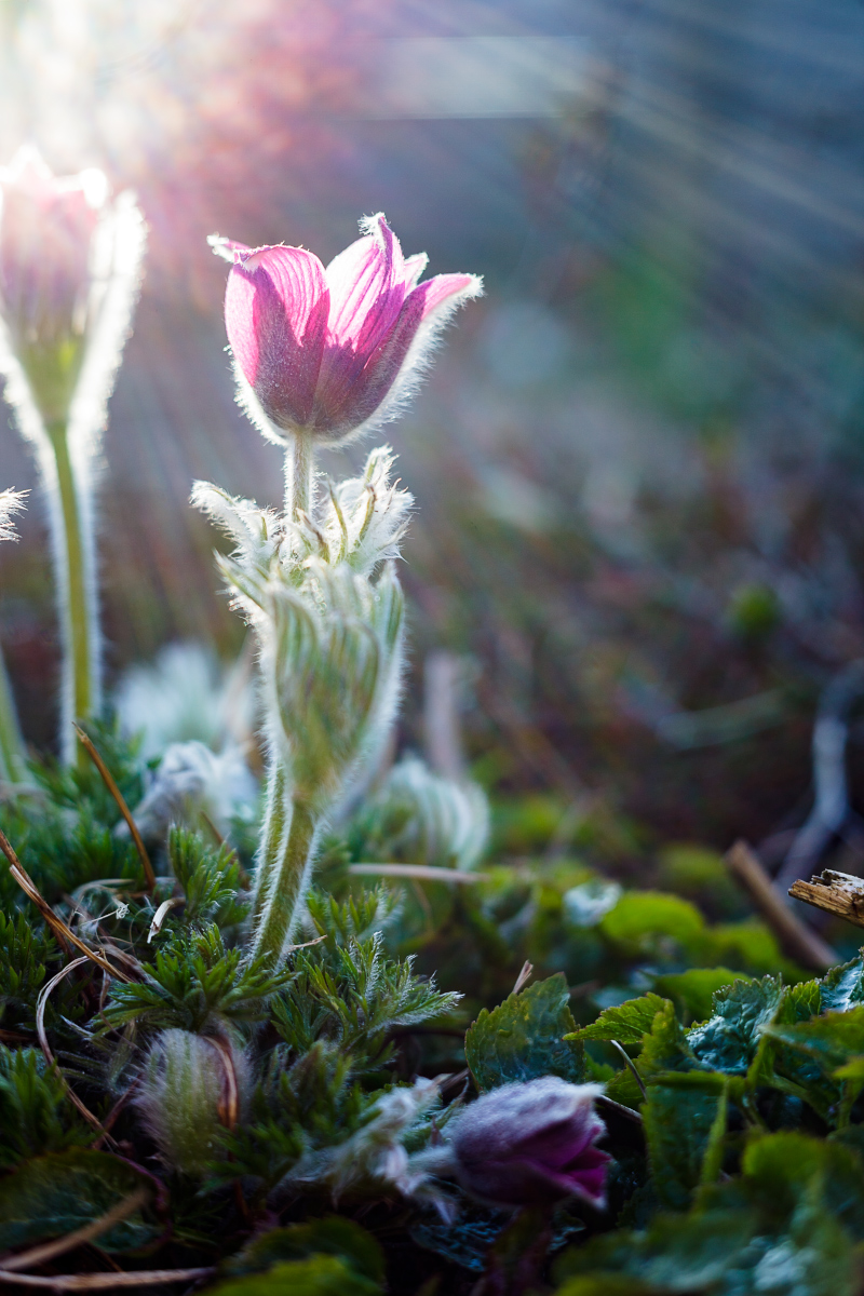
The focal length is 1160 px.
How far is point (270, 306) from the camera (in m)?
0.173
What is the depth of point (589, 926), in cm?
24.4
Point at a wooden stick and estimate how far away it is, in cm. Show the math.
Position in the image: (119, 804)
Endpoints: (72, 721), (154, 889)
Size in pixels = sqrt((154 - 72)**2 + (889 - 721)**2) = 187 px
True size ~ 3.3 cm
Depth = focal length * true size / size in pixels = 1160 * 3.3 / 187 = 20.5 cm
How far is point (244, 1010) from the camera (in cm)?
17.5
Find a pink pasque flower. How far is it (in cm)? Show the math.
Position in the image: (335, 331)
Endpoints: (233, 354), (480, 292)
Size in pixels = sqrt((480 - 233)**2 + (354 - 292)**2) = 255 px
True size ~ 3.9 cm
Depth = focal length * true size / size in pixels = 1160 * 3.9 / 255 = 17.7 cm
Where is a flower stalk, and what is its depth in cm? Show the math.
Position in the image: (322, 545)
Endpoints: (280, 960), (363, 225)
Size in pixels = sqrt((363 - 280)**2 + (960 - 225)**2) = 740 px
True size ~ 11.2 cm
Depth = focal length * true size / size in pixels = 1160 * 11.2 / 740 = 17.6 cm
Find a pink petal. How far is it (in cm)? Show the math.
Position in the image: (279, 328)
Endpoints: (272, 247), (287, 427)
Size in pixels = sqrt((287 - 272)**2 + (427 - 247)**2) = 181 px
True size ~ 2.7 cm
Depth = focal length * true size / size in pixels = 1160 * 2.7 / 181 = 17.3 cm
